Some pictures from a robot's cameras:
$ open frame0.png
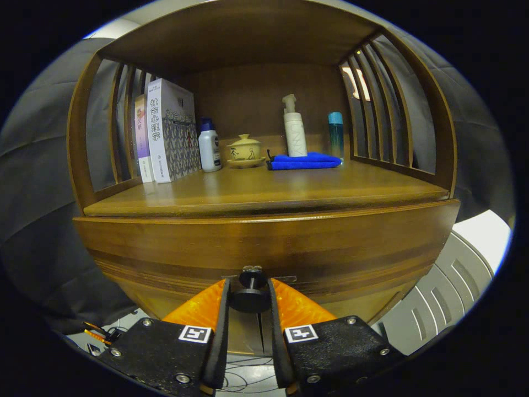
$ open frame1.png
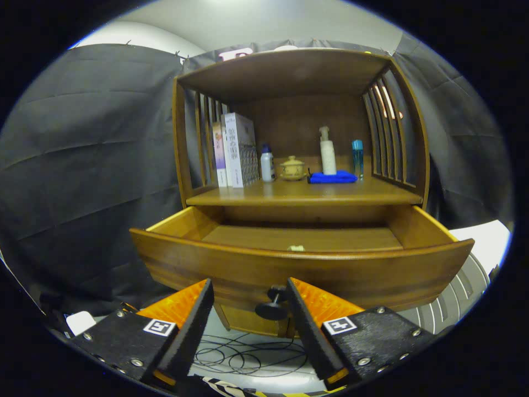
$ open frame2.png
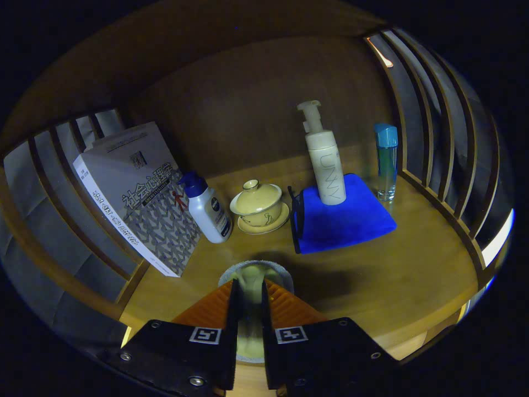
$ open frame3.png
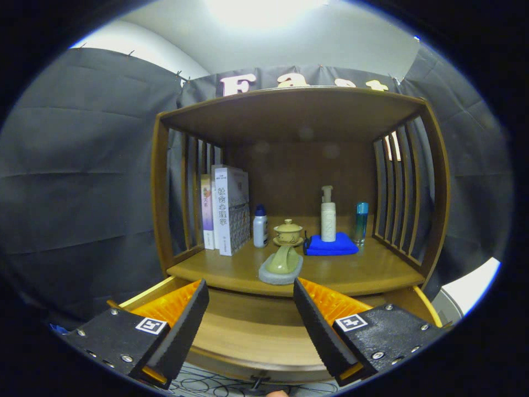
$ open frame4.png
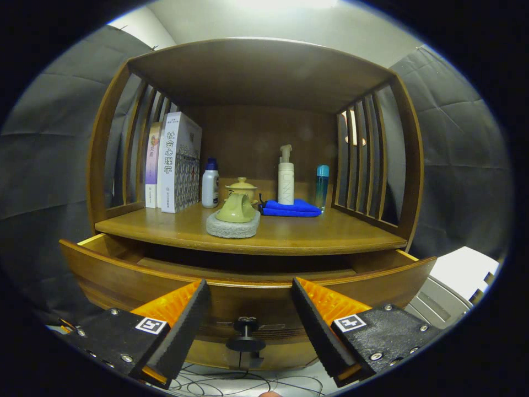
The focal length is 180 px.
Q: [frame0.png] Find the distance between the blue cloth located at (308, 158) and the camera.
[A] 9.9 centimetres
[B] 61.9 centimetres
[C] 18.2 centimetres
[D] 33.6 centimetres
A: D
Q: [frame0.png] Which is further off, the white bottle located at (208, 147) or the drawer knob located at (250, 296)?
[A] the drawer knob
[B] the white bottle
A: B
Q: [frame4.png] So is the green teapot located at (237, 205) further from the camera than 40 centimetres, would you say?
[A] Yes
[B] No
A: B
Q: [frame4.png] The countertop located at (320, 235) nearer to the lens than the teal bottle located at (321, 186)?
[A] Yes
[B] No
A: A
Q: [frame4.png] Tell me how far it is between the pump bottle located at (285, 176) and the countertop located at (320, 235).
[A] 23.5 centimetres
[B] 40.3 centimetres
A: A
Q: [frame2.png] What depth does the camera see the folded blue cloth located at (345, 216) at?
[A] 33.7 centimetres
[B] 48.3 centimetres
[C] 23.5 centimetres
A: C
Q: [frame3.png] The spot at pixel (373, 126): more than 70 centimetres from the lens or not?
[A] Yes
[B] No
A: B
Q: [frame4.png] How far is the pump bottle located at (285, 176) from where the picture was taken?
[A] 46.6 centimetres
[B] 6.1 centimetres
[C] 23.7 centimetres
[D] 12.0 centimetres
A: A
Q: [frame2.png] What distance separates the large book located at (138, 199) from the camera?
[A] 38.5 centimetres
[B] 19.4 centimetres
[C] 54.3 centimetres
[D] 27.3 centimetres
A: B
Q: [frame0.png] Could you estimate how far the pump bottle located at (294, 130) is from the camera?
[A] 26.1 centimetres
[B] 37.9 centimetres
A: B
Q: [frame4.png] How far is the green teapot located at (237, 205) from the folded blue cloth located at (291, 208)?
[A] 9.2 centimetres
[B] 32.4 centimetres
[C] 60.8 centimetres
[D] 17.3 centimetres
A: D
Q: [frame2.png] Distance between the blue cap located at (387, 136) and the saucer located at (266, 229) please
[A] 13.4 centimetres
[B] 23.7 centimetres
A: B
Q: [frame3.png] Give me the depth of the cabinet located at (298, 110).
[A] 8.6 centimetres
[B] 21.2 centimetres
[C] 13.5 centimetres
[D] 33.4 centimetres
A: D
